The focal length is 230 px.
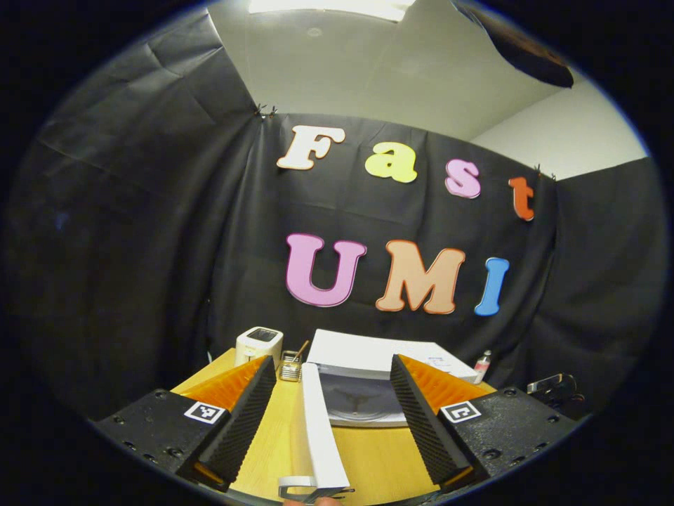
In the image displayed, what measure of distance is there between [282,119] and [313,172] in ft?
1.444

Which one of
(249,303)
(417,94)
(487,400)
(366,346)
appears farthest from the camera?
(417,94)

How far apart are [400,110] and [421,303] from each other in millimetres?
1574

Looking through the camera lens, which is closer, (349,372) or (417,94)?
(349,372)

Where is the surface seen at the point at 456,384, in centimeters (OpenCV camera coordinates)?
(6.6, 8.2, 9.1)

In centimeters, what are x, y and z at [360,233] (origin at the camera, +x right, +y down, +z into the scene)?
(9.3, -8.6, 87.7)

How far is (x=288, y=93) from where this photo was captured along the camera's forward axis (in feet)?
4.471

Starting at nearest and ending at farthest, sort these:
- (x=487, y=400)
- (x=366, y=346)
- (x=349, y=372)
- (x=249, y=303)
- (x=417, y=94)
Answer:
(x=487, y=400) < (x=349, y=372) < (x=366, y=346) < (x=249, y=303) < (x=417, y=94)

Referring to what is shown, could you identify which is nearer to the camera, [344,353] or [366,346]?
[344,353]

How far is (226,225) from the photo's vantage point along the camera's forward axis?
0.857m

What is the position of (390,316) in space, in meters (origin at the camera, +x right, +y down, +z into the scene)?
(0.209, 0.283, 0.835)

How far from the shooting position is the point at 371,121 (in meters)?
0.948

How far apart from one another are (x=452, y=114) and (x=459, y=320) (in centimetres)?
185.9

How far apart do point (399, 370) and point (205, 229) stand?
87.8cm

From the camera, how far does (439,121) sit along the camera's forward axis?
1.417 m

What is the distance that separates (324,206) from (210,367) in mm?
816

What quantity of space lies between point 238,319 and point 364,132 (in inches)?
44.18

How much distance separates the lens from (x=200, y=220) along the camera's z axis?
74.9cm

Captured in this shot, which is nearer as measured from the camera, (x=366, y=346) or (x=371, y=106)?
(x=366, y=346)

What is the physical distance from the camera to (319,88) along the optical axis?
4.342 feet

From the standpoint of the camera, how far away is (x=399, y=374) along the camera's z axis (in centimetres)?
12.1

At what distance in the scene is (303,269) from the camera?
2.851 feet

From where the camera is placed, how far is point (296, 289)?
86.2 centimetres
